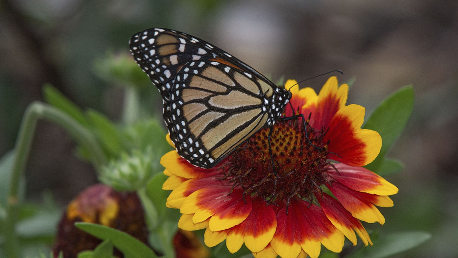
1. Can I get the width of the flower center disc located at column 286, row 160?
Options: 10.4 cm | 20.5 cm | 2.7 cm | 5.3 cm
2.7 cm
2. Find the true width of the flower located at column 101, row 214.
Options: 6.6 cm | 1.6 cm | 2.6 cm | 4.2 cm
2.6 cm
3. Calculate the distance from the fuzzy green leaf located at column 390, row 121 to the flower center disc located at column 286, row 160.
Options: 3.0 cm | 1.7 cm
3.0 cm
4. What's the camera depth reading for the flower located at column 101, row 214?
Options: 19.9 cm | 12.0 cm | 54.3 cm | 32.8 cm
19.9 cm
